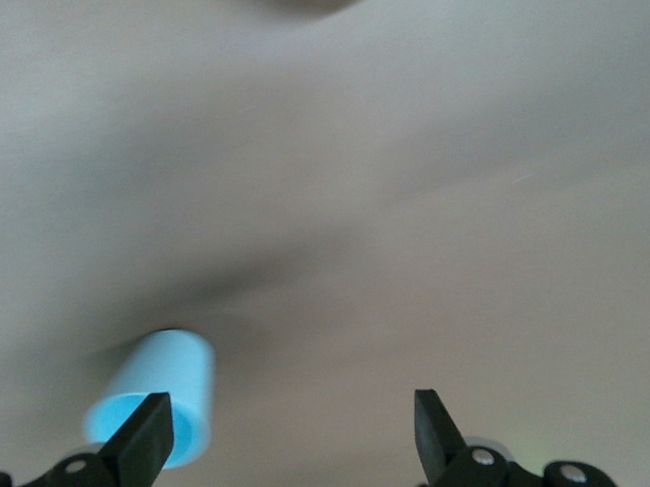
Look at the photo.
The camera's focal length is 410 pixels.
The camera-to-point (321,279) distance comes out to 33.9 cm.
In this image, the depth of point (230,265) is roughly 32.9 cm.
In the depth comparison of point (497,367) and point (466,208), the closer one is point (466,208).
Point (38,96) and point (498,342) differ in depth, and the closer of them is point (38,96).
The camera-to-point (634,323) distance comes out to 37.6 cm.
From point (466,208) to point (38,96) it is 30.9 cm.
